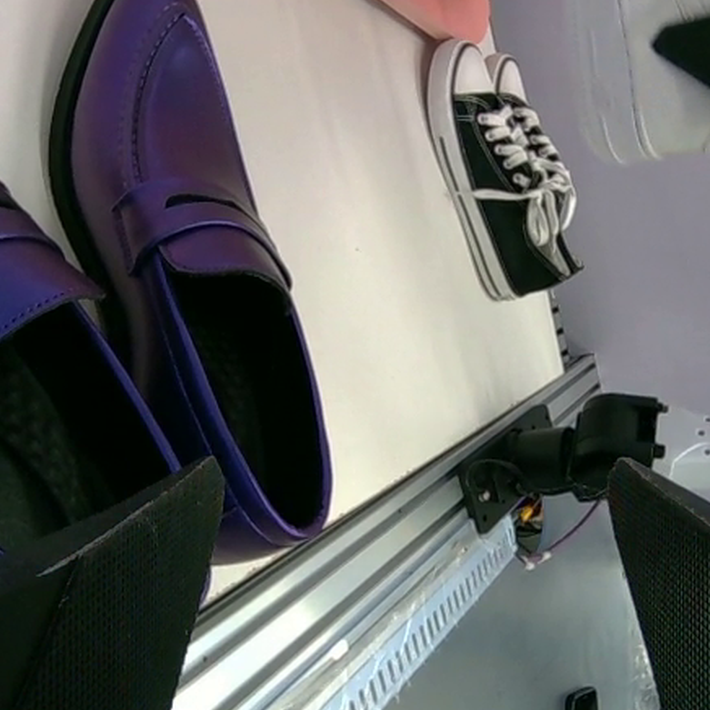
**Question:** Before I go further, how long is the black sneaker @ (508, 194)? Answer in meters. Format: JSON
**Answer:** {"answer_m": 0.249}

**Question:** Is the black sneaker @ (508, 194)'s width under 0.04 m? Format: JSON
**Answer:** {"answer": false}

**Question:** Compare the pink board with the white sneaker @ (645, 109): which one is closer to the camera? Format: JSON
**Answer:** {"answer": "white sneaker"}

